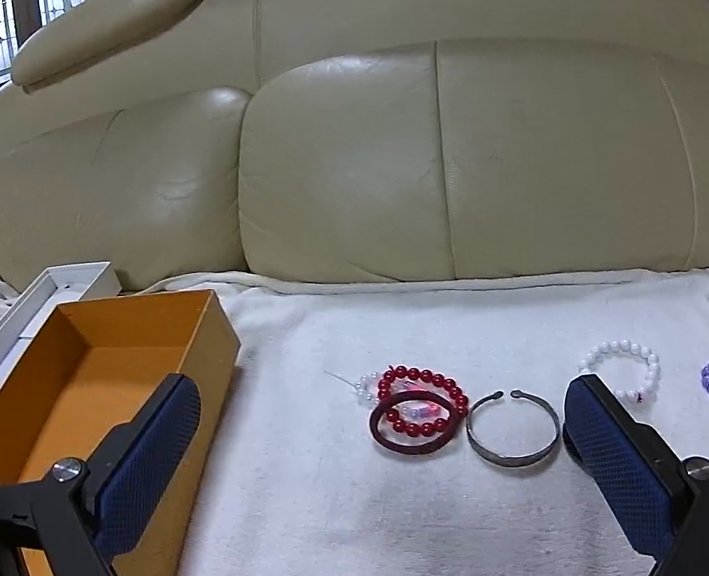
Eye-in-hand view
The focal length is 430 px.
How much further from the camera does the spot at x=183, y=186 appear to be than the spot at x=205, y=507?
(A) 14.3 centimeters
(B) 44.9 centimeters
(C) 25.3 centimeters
(C)
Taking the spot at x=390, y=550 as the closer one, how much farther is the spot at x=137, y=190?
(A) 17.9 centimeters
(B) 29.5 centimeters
(B)
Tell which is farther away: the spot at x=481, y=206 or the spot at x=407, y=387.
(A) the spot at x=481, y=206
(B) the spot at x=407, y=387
(A)
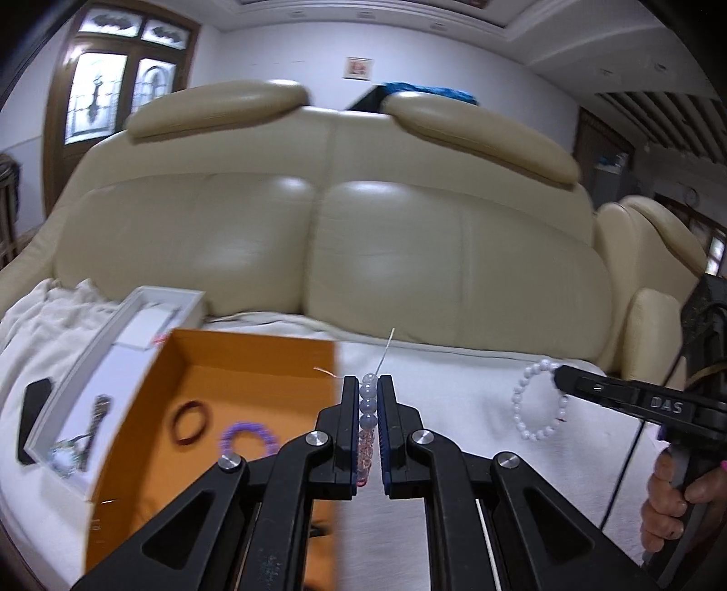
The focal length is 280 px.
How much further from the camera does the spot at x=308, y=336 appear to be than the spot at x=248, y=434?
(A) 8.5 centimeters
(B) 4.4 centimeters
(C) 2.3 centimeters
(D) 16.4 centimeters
(D)
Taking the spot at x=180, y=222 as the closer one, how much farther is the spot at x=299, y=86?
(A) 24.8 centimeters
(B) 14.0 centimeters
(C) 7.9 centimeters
(C)
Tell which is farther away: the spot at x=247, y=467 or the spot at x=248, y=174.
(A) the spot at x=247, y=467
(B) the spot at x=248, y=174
(B)
